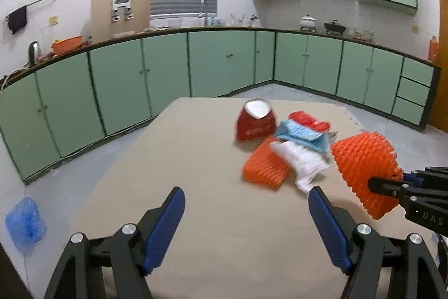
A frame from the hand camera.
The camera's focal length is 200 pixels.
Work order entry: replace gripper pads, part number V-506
(1) What's the camera depth reading for the item located at x=255, y=122?
Solution: Around 382 mm
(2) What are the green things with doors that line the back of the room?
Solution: Kitchen cabinets
(3) Can you tell me whether the worktop located at x=181, y=160 or the crumpled white plastic bag located at x=305, y=163 is closer to the camera?
Solution: The crumpled white plastic bag
(4) How far does the item located at x=255, y=122 sit from the worktop located at x=181, y=160?
Solution: Around 158 mm
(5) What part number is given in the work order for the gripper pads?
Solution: The part number given is V-506.
(6) How far is it from the crumpled white plastic bag located at x=305, y=163 over to the light blue wrapper located at x=298, y=132?
Solution: Around 91 mm
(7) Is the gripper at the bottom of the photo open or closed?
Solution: The gripper is open, with its two fingers spread wide apart.
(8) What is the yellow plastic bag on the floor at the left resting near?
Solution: The plastic bag on the floor at the left is blue, not yellow, and it is near the wall.
